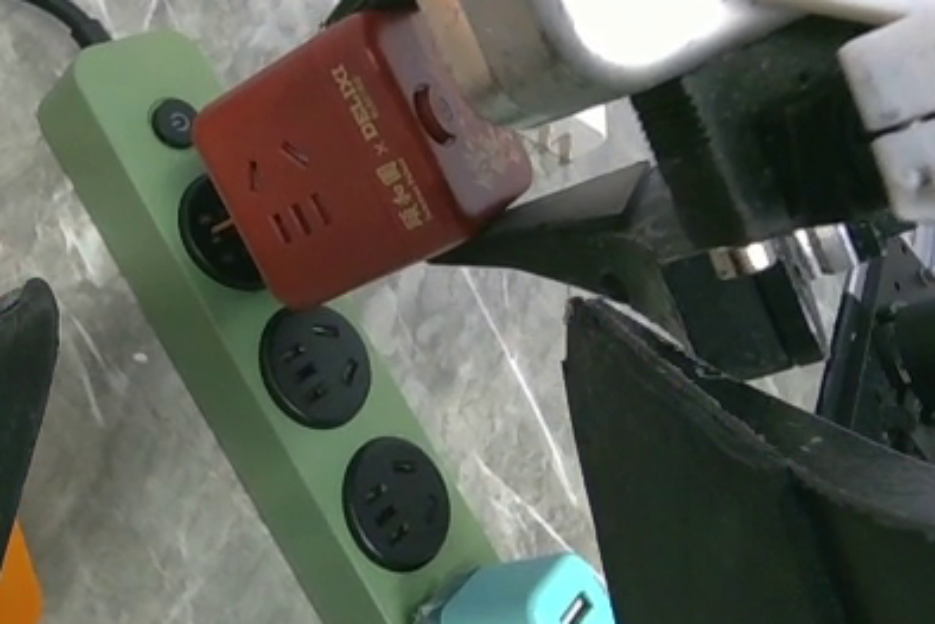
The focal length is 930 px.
Imagine wiping the image blank with a sideways stroke beginning at the right border. Does the green power strip vanish ahead of the centre point? -> No
Would the green power strip have to move rightward in the picture to reach its centre? -> Yes
